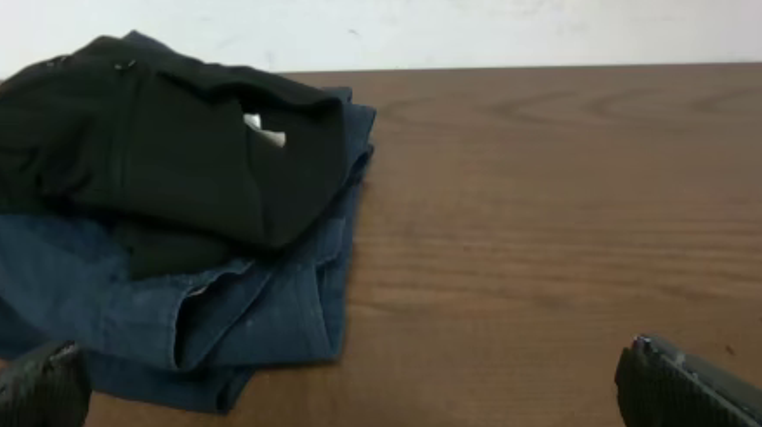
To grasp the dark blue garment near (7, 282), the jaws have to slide left.
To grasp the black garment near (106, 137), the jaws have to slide left.
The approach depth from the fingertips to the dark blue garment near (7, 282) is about 14.1 centimeters.
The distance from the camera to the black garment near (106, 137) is 26.4 centimeters.
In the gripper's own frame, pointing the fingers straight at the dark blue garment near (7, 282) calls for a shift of 16.3 centimeters left and 9.2 centimeters down.
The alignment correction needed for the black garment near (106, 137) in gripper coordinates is 11.7 centimeters left and 3.2 centimeters down.
